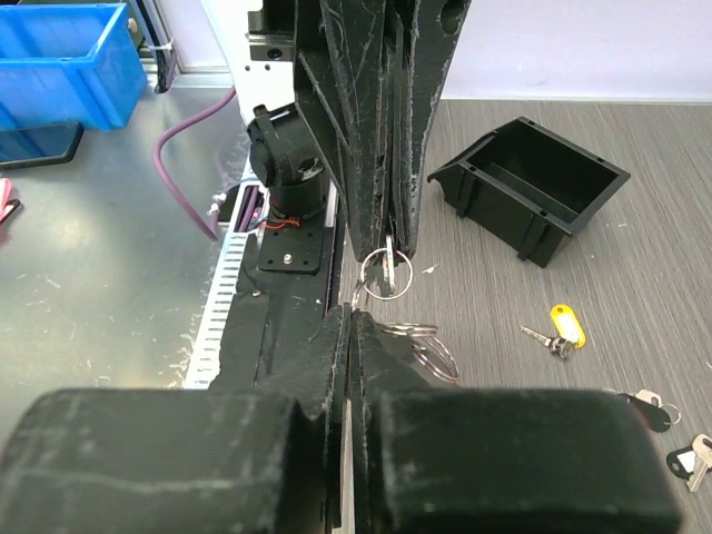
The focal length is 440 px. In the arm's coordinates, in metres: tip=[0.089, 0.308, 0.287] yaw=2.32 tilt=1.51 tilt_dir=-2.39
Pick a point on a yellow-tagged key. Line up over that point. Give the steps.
Yellow-tagged key: pixel (564, 319)
Going straight down, the gripper lands at: (349, 319)
Error right in the picture ≈ 0.211 m
Error up in the picture ≈ 0.146 m
Picture right, in the arm's axes = (cos(yaw), sin(yaw)) = (cos(2.32), sin(2.32)) = (-0.681, 0.732)
Picture up, in the arm's axes = (-sin(yaw), cos(yaw)) = (-0.732, -0.681)
Move = error right × picture right + error up × picture up = 0.211 × (-0.681, 0.732) + 0.146 × (-0.732, -0.681) = (-0.251, 0.055) m
New position = tip + move = (0.089, 0.308) + (-0.251, 0.055) = (-0.162, 0.363) m
Distance to move = √((-0.251)² + 0.055²) = 0.257 m
Lined up before the move (within 0.02 m)? 0.257 ≥ 0.02, so no
